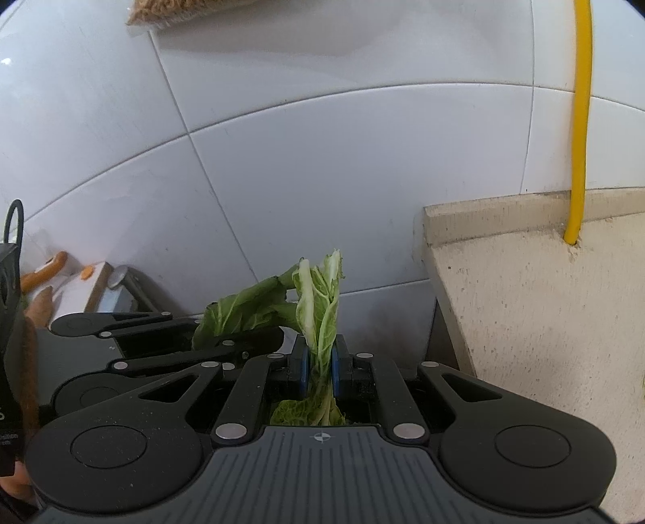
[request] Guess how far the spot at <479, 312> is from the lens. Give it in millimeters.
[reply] 243
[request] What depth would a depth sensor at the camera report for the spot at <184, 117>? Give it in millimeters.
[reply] 217
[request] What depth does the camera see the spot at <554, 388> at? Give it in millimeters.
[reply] 176
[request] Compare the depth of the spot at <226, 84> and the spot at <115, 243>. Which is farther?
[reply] spot at <115, 243>
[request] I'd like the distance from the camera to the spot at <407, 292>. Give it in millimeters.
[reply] 389
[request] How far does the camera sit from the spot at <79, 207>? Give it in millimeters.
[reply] 266
